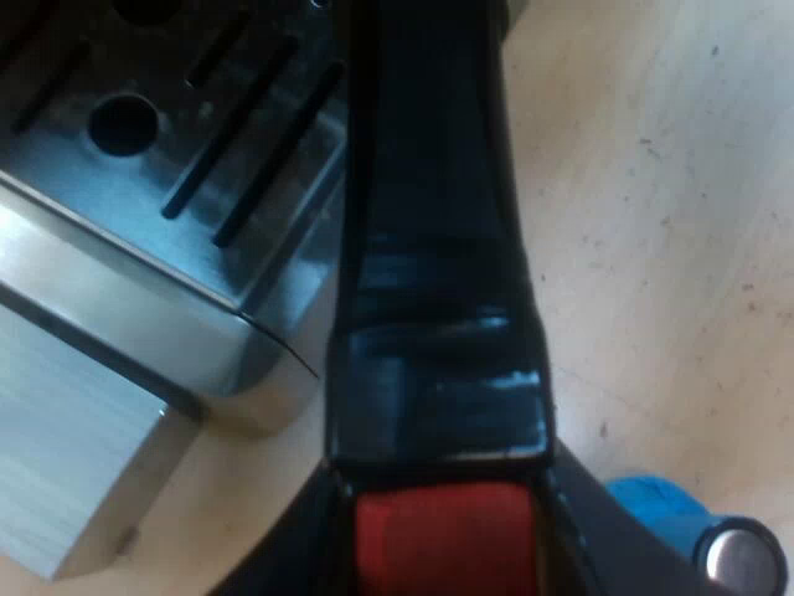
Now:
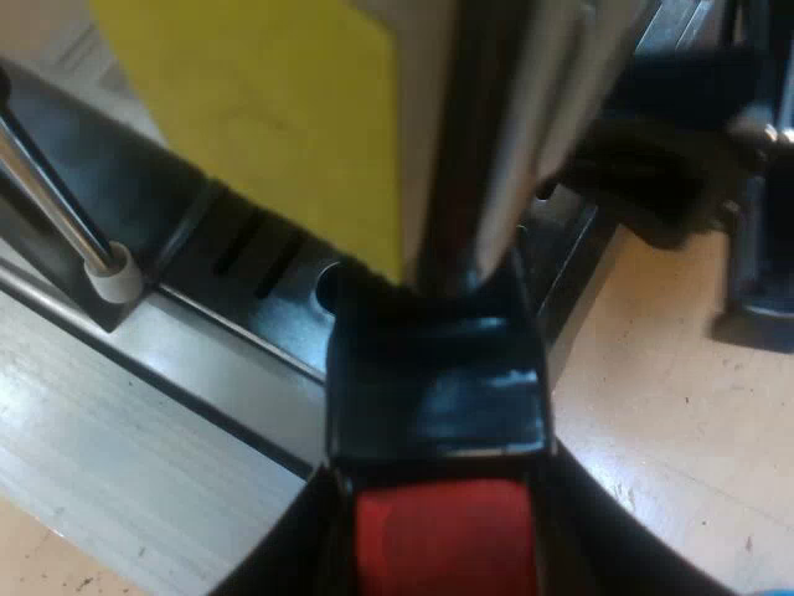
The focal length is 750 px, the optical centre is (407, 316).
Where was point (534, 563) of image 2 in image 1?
on the gripper
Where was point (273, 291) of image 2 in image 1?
[35, 123]
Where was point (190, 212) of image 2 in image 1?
out of view
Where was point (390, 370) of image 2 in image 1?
moved
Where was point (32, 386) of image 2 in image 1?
out of view
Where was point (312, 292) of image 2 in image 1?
[83, 127]
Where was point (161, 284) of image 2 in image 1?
out of view
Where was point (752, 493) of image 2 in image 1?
[609, 377]
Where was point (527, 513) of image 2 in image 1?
on the gripper
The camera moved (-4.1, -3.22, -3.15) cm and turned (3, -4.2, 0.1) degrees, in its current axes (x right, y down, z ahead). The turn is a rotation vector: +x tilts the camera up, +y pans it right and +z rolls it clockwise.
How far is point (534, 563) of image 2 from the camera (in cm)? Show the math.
Match in image 1: it moves with the camera, so can't triangulate
Depth by eye ≈ 9.4 cm
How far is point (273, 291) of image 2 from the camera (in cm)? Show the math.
Match in image 1: (35, 123)
Lens distortion: small
Without the rotation = (35, 123) rotated by (-3, 4.2, -0.1) degrees = (105, 170)
Parallax in x = 105 - 273 = -168 px
Pixels from centre = 105 - 407 = -302 px
Depth = (focal length * move right - pixels from centre * move ahead) / parallax = (750 * (-4.1) - (-302) * (-3.15)) / (-168) = (-3075 - 951.3) / (-168) = -4026.3 / (-168) = 24.0 cm
